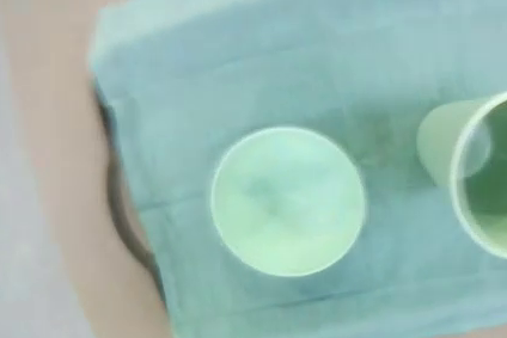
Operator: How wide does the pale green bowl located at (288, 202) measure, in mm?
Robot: 115 mm
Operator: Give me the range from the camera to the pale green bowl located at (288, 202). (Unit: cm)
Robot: 34.5 cm
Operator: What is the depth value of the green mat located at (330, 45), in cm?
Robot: 32.2 cm
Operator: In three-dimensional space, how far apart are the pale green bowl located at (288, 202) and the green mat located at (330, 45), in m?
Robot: 0.130 m
